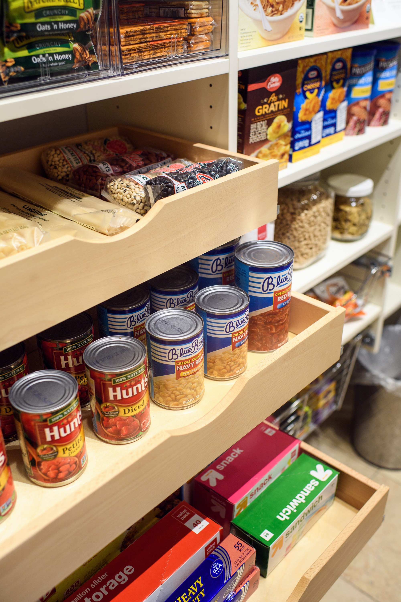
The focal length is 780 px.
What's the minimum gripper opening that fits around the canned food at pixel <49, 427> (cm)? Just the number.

6.7

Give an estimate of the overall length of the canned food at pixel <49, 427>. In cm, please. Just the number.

12.2

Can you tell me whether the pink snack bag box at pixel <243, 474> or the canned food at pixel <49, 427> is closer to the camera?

canned food

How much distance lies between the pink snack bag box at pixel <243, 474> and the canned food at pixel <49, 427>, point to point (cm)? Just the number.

42.0

